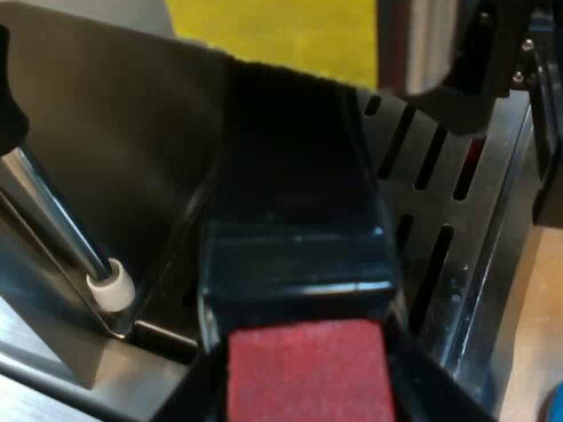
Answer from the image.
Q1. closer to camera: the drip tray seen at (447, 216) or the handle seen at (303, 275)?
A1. The handle

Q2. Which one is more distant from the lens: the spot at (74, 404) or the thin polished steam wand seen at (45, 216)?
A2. The spot at (74, 404)

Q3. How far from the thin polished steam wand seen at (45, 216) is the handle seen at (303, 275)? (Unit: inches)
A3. Approx. 5.0 inches

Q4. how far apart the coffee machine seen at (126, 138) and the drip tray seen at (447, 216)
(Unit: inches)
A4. Approx. 4.9 inches

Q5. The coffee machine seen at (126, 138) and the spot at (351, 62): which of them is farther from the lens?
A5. The coffee machine seen at (126, 138)

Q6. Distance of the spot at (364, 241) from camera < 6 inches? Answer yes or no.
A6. Yes

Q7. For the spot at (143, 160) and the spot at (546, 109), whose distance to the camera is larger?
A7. The spot at (143, 160)

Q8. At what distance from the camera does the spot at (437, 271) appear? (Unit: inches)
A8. Approx. 10.1 inches

